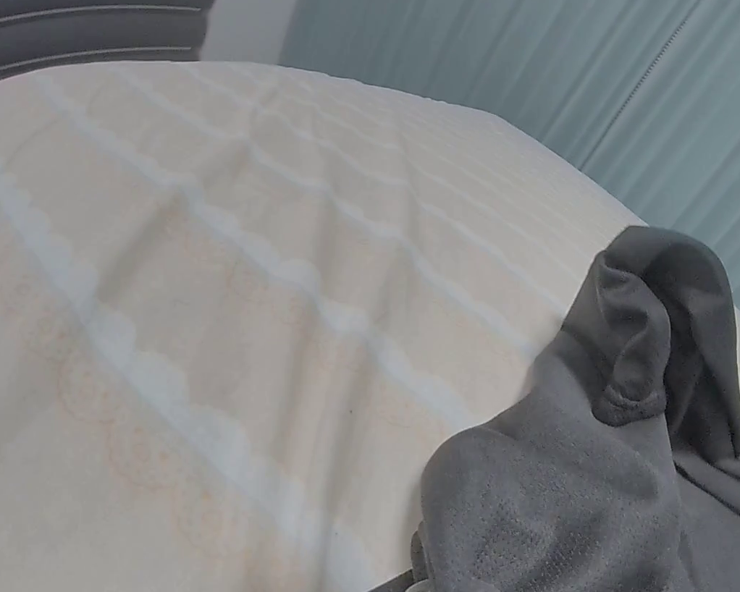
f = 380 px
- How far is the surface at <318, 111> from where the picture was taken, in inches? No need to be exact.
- 16 inches
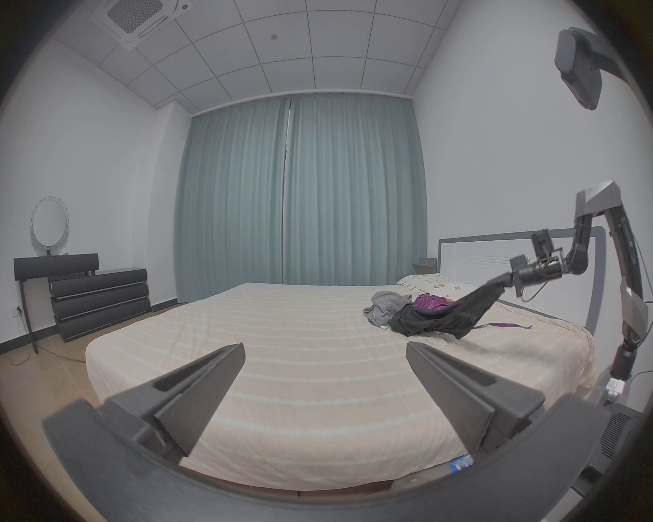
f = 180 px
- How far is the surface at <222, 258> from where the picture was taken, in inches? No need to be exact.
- 78 inches
